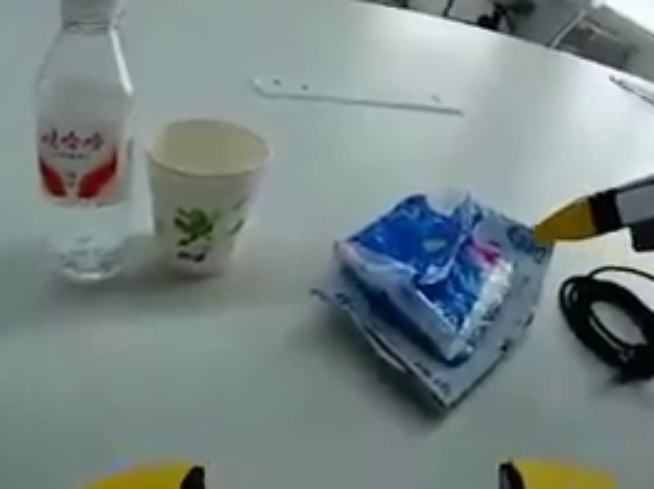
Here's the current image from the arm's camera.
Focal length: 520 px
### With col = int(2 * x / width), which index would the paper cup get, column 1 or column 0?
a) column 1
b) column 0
b

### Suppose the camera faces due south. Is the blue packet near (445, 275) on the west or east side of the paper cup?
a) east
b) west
b

